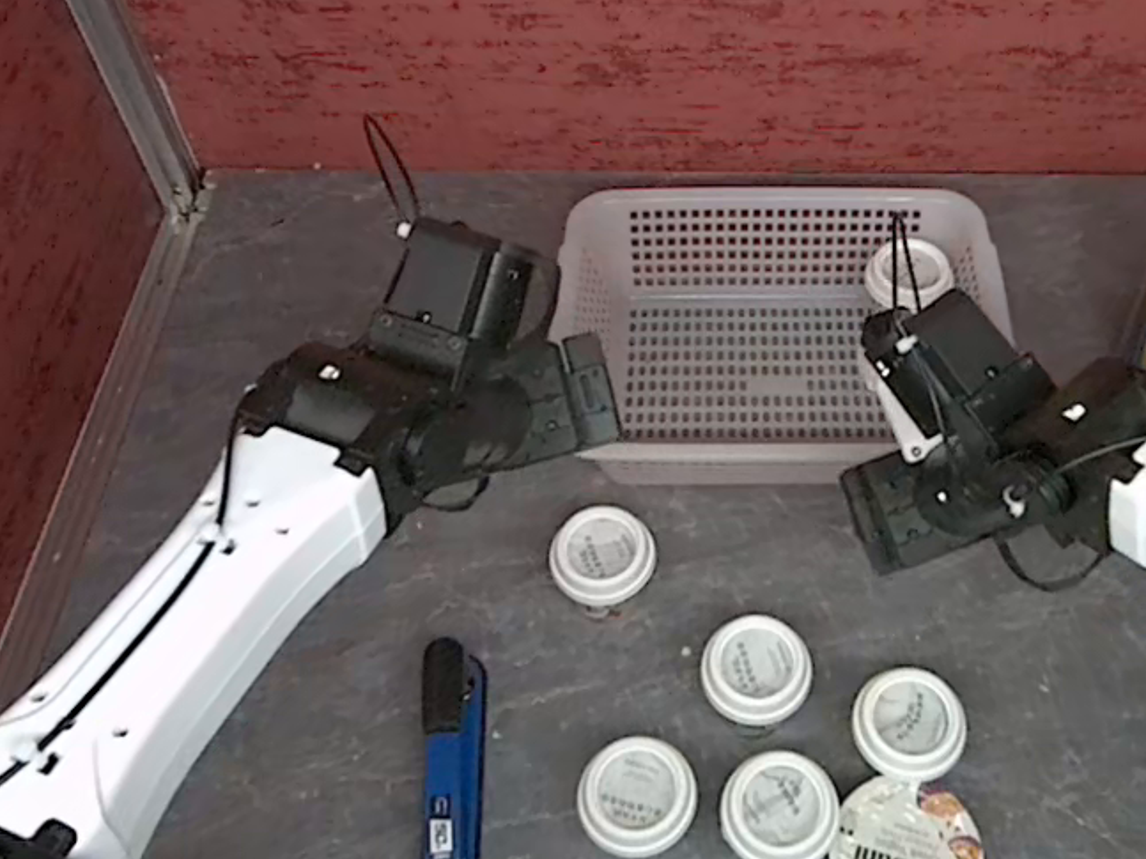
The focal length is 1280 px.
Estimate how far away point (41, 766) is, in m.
0.43
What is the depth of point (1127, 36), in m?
1.15
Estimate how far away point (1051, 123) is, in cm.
122.6
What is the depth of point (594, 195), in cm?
107.5
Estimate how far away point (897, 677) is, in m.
0.85
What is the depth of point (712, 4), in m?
1.11
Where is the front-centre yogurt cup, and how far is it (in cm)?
(778, 808), 80.0 cm
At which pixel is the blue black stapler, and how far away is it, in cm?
(454, 682), 87.3 cm
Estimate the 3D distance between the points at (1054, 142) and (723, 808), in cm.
71.7
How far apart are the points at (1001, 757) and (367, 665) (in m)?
0.46
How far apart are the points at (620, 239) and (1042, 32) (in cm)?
41.7
